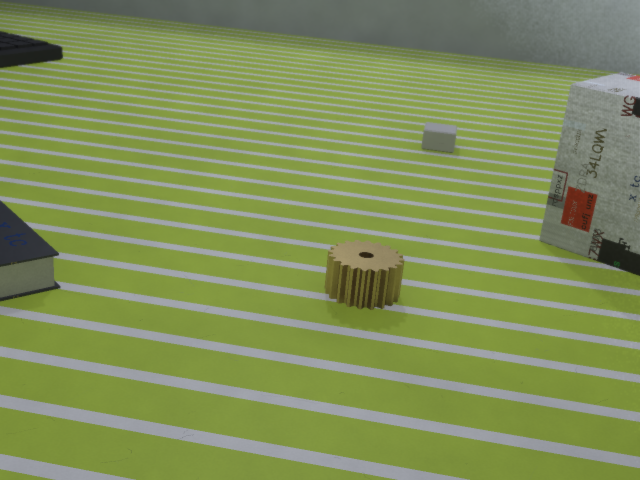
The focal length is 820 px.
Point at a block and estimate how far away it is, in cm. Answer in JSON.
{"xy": [439, 137], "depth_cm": 61.0}
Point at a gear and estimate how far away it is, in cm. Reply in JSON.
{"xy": [364, 274], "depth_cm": 35.9}
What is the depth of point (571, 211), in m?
0.443
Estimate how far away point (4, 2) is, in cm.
111.9
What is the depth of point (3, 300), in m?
0.344
